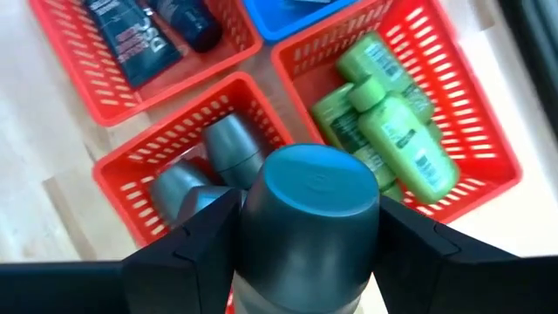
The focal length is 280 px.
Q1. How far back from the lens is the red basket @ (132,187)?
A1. Approximately 18.8 cm

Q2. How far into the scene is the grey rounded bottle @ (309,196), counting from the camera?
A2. Approximately 7.3 cm

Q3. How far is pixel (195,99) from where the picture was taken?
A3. Approximately 17.0 cm

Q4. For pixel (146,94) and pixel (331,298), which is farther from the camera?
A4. Pixel (146,94)

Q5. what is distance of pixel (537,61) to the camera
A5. Approximately 23.1 cm

